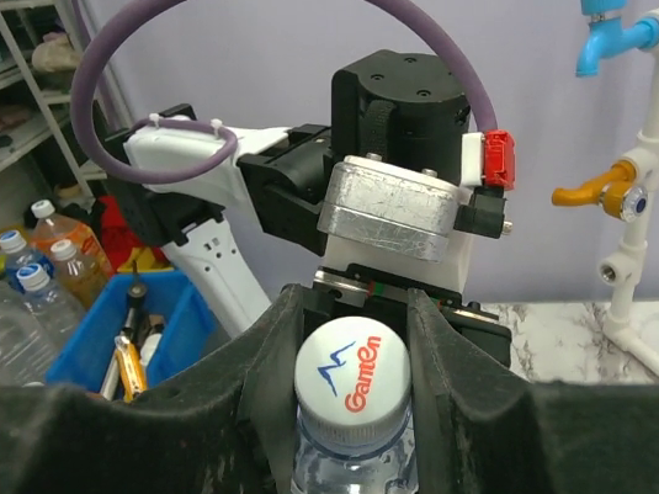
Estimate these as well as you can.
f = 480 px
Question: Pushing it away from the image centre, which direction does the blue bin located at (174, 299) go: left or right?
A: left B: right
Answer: A

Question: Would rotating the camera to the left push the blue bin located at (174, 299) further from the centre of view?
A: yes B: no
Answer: B

